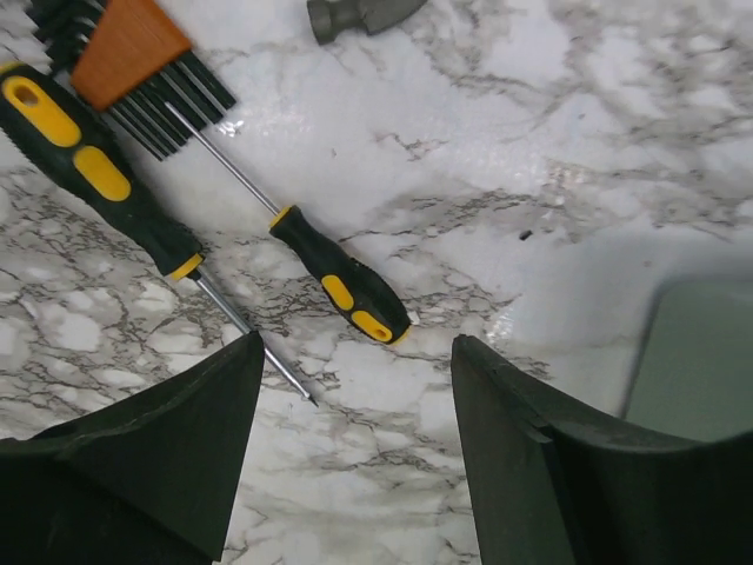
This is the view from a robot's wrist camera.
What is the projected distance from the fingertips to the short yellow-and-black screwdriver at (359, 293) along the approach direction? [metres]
0.054 metres
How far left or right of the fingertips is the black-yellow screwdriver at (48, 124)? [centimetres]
left: 12.0 centimetres
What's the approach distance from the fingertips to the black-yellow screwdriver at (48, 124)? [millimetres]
78 millimetres
